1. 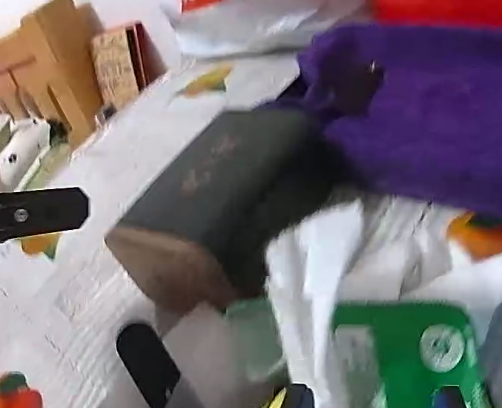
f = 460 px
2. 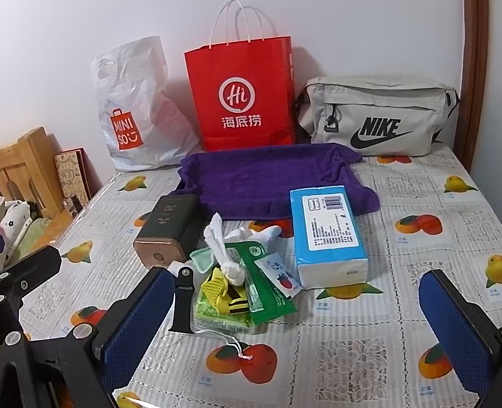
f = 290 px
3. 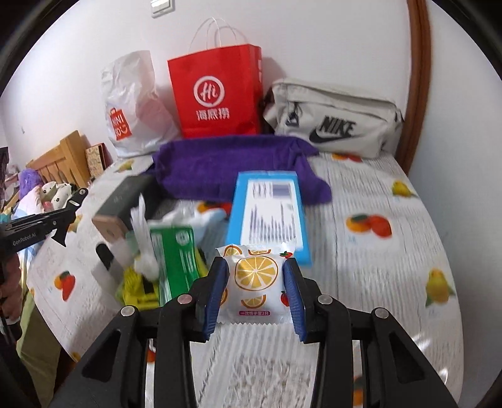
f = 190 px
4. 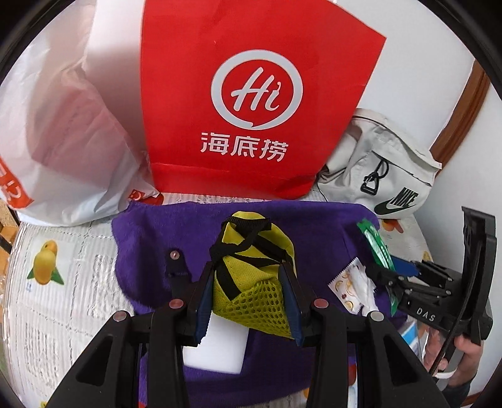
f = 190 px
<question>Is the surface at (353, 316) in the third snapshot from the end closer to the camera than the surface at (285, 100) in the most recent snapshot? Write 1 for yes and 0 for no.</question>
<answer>0</answer>
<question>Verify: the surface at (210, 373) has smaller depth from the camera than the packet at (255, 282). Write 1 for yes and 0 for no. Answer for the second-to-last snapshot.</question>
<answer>0</answer>
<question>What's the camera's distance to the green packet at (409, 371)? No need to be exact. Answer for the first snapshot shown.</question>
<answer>Around 137 mm.</answer>
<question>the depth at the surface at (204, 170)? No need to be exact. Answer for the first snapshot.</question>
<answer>Around 251 mm.</answer>
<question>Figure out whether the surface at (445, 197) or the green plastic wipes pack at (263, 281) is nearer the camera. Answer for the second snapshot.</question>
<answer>The green plastic wipes pack at (263, 281).</answer>
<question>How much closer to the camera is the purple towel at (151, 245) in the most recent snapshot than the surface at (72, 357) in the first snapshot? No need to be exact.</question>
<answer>87 mm.</answer>
